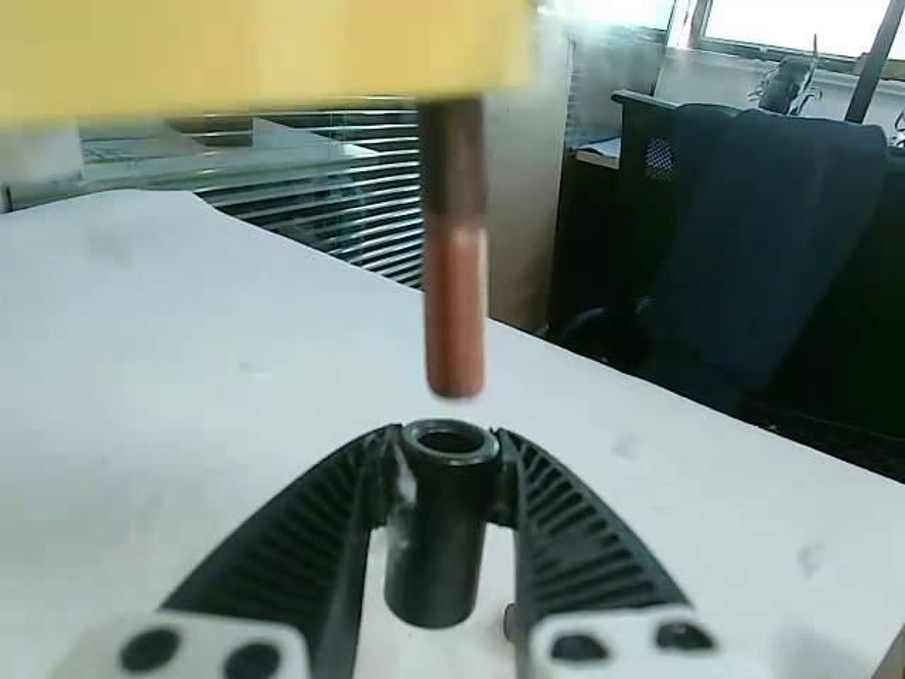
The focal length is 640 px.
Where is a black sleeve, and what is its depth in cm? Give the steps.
Position in the image: (441, 532)
Endpoints: (434, 629), (451, 419)
Size in pixels = √((451 - 434)² + (629 - 419)²) = 211 px
Physical size ≈ 4.2 cm
Depth = focal length · physical size / size in pixels = 640 · 4.2 / 211 = 12.7 cm
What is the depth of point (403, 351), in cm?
46.8
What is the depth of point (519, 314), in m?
1.64
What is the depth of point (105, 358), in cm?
40.7
